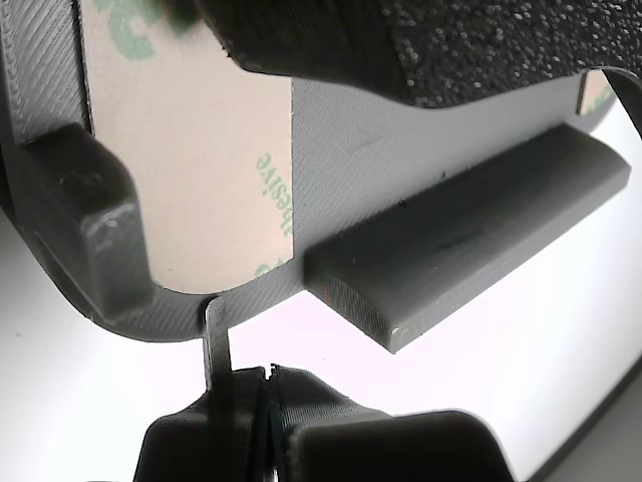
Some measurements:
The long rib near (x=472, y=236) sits 12.3 cm from the camera.
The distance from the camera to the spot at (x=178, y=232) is 9.2 cm.
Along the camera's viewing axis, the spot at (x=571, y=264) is 37.2 cm out.
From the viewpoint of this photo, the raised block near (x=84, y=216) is 5.8 cm away.
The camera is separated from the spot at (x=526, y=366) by 40.1 cm.
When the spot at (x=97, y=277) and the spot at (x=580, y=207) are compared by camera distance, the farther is the spot at (x=580, y=207).
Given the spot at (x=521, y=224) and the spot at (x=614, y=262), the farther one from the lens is the spot at (x=614, y=262).
